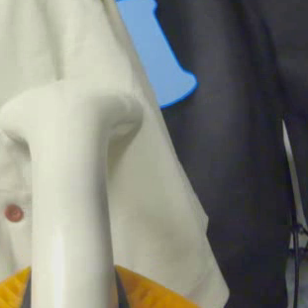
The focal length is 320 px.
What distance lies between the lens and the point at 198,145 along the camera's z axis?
0.75m

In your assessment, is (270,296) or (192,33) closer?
(192,33)

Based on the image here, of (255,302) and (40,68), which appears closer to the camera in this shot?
(40,68)

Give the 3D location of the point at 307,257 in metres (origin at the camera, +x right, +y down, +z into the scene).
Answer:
(0.688, 0.509, 1.230)

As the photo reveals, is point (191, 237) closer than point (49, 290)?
No

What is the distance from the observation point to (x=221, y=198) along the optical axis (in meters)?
0.78

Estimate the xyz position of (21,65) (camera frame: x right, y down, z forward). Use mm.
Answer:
(-110, -86, 249)

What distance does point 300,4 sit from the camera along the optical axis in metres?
0.75

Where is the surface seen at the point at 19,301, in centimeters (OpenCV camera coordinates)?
(-4.8, 6.7, 10.6)

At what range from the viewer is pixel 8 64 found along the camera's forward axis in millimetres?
244

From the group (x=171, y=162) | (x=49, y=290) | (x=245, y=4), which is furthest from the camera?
(x=245, y=4)

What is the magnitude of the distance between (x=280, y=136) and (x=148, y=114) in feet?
2.34

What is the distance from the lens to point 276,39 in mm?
846

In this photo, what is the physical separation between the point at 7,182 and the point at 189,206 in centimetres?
15.8

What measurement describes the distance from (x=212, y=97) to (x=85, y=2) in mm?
524

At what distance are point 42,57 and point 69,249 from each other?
0.690 ft

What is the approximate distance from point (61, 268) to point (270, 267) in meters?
0.97

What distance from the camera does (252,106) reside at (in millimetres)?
806

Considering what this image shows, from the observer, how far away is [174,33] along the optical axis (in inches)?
29.99

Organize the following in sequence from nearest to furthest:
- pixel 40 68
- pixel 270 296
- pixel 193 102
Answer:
1. pixel 40 68
2. pixel 193 102
3. pixel 270 296

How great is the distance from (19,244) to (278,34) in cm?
90.2

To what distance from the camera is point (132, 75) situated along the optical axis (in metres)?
0.29

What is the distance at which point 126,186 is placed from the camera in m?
0.27
